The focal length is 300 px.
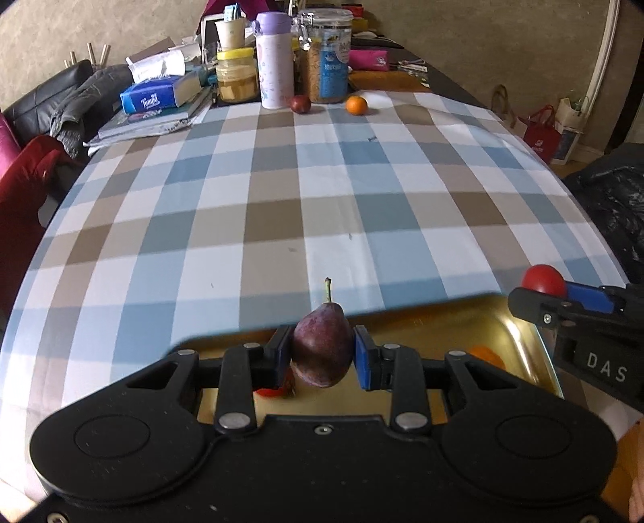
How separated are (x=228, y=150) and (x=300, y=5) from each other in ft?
2.200

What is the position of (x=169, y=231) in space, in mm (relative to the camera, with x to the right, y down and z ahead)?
(-182, -36, 317)

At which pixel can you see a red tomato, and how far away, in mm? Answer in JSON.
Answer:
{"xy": [541, 279], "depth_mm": 149}

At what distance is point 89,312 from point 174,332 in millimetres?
119

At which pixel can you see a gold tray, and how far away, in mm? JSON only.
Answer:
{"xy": [519, 342], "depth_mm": 225}

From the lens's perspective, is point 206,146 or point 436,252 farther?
point 206,146

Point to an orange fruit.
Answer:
(487, 356)

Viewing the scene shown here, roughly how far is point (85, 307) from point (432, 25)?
190.5cm

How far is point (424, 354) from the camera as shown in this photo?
0.755 feet

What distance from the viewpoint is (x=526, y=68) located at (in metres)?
1.368

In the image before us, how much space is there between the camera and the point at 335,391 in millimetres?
214

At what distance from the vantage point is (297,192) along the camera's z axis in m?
0.358

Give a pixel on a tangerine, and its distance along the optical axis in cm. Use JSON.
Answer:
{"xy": [356, 106], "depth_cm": 47.9}

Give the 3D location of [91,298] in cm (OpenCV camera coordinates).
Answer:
(-26.1, 4.0, 25.8)

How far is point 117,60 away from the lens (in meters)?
1.120

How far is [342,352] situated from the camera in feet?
0.444

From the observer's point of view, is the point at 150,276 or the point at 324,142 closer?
the point at 150,276

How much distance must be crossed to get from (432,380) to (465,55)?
1.983 m

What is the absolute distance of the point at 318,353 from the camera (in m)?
0.133

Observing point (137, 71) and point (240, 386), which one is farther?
point (137, 71)

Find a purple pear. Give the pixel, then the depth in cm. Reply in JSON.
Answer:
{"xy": [322, 349], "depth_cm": 13.3}

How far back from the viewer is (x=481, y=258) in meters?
0.298

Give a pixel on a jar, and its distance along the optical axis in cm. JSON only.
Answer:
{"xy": [325, 56], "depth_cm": 44.5}
